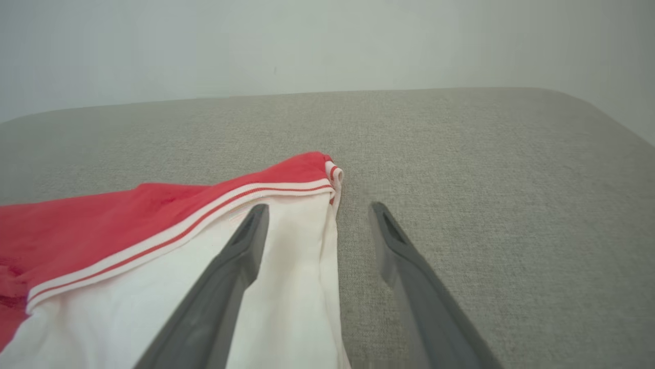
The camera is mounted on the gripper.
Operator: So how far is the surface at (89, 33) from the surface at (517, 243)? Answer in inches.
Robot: 30.0
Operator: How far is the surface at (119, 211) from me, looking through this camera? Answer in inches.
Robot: 7.2
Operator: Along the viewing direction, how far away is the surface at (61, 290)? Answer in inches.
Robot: 5.4
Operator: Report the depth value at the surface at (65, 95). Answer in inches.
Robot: 21.6
